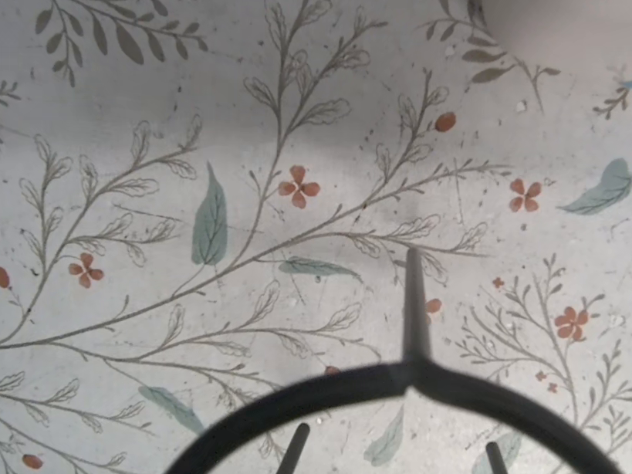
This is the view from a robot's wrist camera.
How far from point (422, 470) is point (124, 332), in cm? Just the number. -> 12.8
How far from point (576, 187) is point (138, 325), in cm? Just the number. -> 17.3
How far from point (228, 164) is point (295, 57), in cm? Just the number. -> 4.3
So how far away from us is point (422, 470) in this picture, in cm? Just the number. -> 20.2
